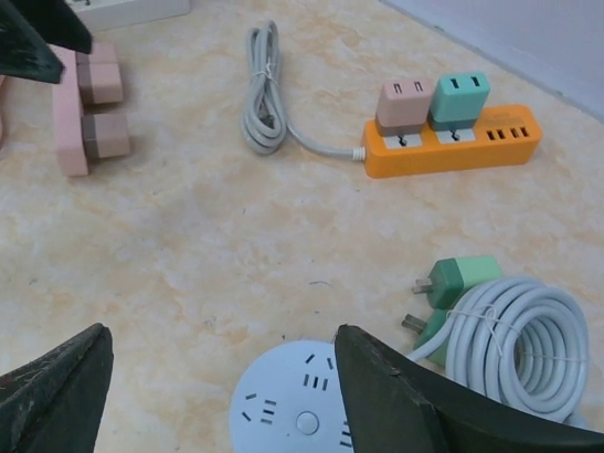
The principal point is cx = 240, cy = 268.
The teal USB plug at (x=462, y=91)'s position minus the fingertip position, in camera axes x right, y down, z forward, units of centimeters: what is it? 19.5, -17.3, 26.0
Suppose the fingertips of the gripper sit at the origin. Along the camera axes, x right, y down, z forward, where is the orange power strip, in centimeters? 24.4, -13.7, 28.5
